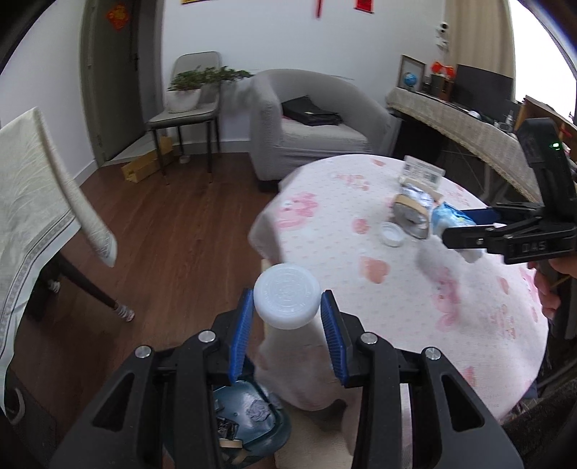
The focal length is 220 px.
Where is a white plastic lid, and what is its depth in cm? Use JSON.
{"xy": [286, 300], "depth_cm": 12.2}
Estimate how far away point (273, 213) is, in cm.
25.1
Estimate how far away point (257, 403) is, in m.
0.47
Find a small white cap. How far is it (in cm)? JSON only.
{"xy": [392, 233], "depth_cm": 23.0}
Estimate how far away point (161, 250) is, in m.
0.86
